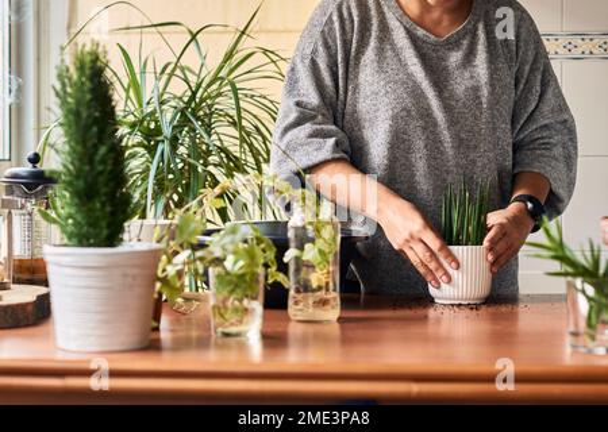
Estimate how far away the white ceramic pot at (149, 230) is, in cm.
146.2
